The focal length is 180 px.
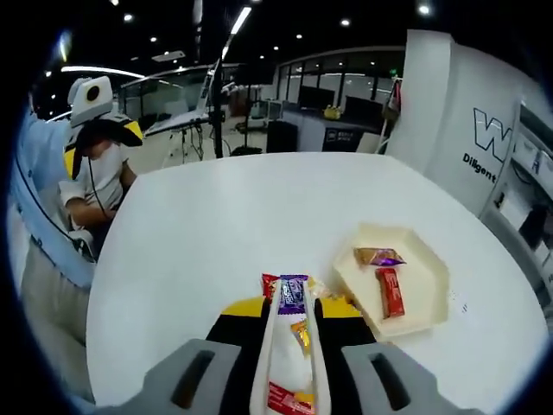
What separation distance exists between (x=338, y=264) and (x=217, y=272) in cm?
16.8

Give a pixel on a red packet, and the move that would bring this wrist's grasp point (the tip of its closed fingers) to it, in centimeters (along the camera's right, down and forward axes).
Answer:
(390, 291), offset (12.9, 4.7, 7.6)

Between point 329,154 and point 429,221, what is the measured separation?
464mm

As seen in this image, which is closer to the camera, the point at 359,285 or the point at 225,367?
the point at 225,367

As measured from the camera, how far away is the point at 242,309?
0.083m

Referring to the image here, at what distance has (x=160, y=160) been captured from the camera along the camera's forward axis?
96.00 inches

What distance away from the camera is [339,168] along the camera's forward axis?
1.905 feet

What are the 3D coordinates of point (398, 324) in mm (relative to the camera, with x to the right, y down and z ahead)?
(146, 142, 175)

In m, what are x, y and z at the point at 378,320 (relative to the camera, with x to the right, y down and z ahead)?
(0.117, 0.134, 0.185)

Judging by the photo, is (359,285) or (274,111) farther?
(274,111)

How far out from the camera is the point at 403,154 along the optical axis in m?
1.948

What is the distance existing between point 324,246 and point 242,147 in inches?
106.90

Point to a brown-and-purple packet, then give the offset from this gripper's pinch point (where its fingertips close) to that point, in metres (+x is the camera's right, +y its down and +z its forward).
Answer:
[377, 257], offset (0.124, 0.007, 0.120)

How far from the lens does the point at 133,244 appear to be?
24.1cm

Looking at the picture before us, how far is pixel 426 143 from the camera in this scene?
1.607 m

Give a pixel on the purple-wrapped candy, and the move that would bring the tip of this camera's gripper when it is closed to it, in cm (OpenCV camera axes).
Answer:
[293,296], offset (-0.7, 0.7, 0.6)

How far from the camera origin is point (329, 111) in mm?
1899

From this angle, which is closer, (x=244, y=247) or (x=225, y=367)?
(x=225, y=367)

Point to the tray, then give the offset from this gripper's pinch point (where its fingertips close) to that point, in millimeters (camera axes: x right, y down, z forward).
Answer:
(423, 284), offset (214, 58, 96)

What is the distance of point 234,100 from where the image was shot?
3554mm

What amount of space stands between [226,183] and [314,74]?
513.9cm
